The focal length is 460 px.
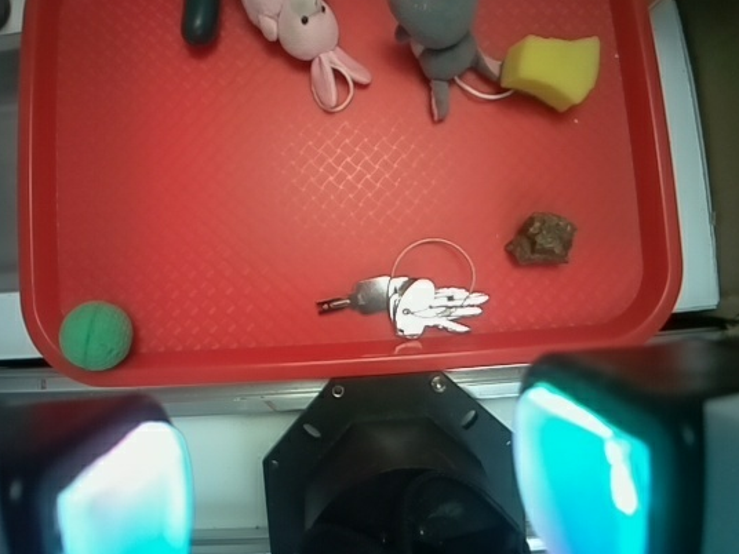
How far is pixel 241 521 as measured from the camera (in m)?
0.280

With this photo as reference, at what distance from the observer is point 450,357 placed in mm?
274

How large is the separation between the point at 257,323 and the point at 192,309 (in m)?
0.042

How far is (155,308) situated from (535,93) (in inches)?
10.63

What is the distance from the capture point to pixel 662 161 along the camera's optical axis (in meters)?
0.280

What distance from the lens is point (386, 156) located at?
11.38 inches

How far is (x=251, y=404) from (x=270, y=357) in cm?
3.5

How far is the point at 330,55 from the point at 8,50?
231 mm

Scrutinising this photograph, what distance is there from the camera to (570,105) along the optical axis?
0.272m

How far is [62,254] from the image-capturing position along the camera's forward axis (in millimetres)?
278

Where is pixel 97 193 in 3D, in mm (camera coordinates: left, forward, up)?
(175, 280, 53)

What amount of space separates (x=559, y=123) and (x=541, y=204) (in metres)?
0.056

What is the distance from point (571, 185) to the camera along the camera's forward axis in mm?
294

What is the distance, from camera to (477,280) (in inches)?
11.37

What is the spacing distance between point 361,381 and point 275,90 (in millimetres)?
191

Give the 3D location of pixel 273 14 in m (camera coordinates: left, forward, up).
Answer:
(0.057, 0.262, 0.158)

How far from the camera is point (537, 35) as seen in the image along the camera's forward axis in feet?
0.974

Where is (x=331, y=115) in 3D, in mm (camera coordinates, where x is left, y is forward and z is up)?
(24, 288, 104)
